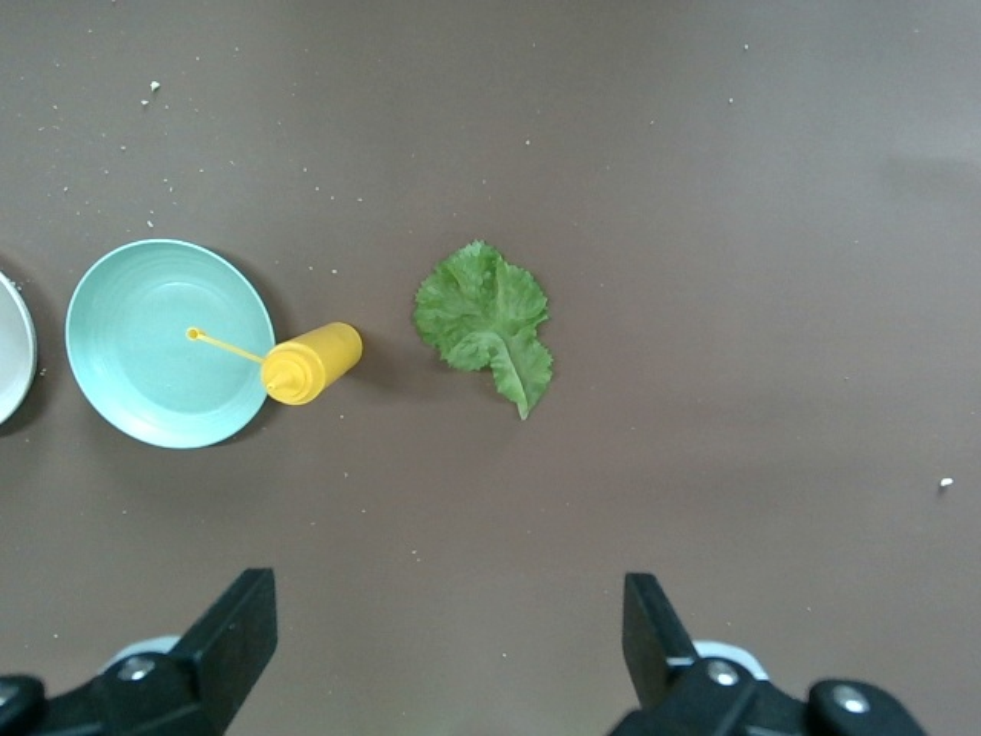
Identify the green lettuce leaf and give its position relative to the camera as x, y, z in millimeters, using the axes x right, y forward, z up.
Answer: (-12, 557, 59)
Locate the yellow squeeze bottle in 3D relative to the camera. Output x, y, z in millimeters, where the axes are x right, y forward, z up.
Answer: (-137, 428, 5)
